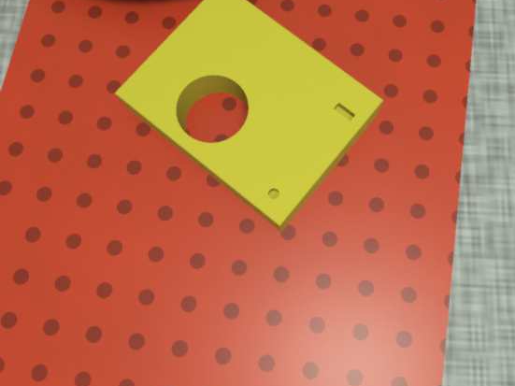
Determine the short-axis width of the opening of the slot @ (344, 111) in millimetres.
around 5 millimetres
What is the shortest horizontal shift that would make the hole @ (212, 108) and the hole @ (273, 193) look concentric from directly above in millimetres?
around 56 millimetres
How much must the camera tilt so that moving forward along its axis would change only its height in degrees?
around 14 deg
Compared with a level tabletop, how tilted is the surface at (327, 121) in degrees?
around 0 deg
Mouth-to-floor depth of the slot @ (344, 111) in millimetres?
around 5 millimetres
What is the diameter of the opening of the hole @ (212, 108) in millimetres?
around 38 millimetres
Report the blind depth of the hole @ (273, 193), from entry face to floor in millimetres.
around 5 millimetres
